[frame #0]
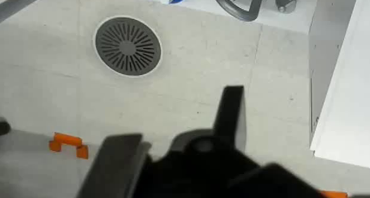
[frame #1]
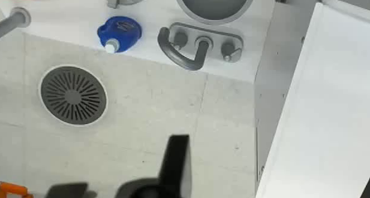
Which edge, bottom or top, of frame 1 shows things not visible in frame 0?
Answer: Top
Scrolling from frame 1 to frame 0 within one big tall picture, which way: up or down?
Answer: Down
